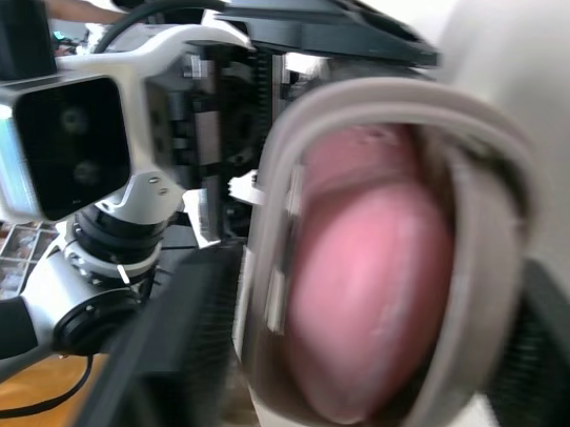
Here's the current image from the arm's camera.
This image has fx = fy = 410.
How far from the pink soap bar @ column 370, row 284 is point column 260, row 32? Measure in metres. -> Around 0.090 m, point to point.
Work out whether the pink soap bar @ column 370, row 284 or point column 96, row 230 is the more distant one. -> That would be point column 96, row 230.
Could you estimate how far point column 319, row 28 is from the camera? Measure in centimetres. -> I'd say 10.7 cm.
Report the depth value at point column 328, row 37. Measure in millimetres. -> It's 107 mm away.
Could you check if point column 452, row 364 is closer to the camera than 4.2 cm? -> No
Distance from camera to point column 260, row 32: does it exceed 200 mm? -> No
